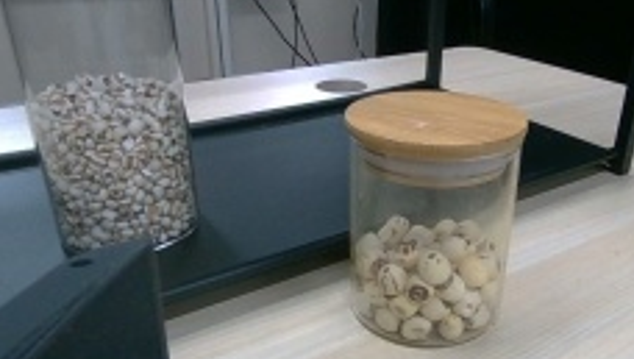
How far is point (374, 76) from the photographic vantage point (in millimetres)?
666

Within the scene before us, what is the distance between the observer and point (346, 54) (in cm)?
214.6

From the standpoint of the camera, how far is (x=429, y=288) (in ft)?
0.729

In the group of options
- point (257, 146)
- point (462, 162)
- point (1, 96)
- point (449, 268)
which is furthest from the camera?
point (1, 96)

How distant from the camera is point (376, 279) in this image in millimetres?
233

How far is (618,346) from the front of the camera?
0.743 ft

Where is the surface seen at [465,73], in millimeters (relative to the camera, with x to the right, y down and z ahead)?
(172, -122, 686)

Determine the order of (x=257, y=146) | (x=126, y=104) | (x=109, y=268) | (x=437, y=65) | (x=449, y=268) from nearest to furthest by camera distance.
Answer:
1. (x=109, y=268)
2. (x=449, y=268)
3. (x=126, y=104)
4. (x=257, y=146)
5. (x=437, y=65)

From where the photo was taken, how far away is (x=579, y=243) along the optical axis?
0.306 m

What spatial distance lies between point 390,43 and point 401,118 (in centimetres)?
167.6

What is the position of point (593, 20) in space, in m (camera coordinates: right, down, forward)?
(0.548, -0.316, 1.147)

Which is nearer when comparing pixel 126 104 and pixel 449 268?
pixel 449 268

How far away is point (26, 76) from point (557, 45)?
121.0 cm

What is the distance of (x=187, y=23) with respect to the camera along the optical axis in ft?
6.115

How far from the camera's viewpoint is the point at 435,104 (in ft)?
0.775

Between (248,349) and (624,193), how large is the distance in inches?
10.23

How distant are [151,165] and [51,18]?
0.070 metres

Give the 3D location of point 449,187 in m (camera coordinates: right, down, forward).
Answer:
(0.046, 0.003, 0.205)

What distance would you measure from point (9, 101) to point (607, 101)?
155.7 centimetres

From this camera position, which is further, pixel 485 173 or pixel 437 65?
pixel 437 65

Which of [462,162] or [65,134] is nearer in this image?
[462,162]

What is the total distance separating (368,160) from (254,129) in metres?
0.258

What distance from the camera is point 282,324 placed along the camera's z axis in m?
0.253
